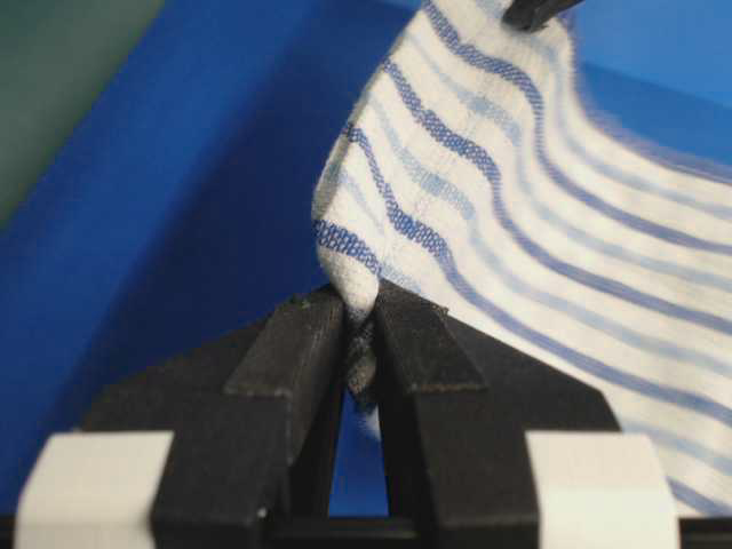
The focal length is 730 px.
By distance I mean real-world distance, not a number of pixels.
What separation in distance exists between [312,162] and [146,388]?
16.8 centimetres

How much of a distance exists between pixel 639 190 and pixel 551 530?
20.0 centimetres

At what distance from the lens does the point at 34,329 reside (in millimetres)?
237

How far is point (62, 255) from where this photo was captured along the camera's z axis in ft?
0.810

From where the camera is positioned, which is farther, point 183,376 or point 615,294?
point 615,294

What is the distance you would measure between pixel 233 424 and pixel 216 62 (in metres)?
0.212

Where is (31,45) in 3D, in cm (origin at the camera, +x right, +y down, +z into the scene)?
(-12.3, -8.6, 27.6)

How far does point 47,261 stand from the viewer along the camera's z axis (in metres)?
0.246

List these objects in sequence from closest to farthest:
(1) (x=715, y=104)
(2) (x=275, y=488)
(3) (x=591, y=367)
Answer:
(2) (x=275, y=488), (3) (x=591, y=367), (1) (x=715, y=104)

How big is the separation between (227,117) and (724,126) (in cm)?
17.7

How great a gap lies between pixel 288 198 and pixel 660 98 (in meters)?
0.138

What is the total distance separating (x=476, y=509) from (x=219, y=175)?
200mm

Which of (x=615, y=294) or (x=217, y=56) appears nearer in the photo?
(x=615, y=294)

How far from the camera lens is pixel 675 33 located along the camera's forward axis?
267 millimetres

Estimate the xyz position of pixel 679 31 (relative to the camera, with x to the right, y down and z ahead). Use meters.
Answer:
(0.121, -0.088, 0.267)

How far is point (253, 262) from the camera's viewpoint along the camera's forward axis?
0.793 ft

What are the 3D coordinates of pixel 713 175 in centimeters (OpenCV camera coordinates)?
(12.2, -3.2, 24.5)

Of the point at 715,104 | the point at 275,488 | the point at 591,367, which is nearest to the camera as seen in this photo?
the point at 275,488

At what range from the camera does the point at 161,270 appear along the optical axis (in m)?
0.243

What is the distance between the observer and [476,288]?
0.729ft

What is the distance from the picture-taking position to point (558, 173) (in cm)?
24.5

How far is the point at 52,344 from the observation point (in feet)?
0.770

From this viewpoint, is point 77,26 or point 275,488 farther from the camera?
point 77,26
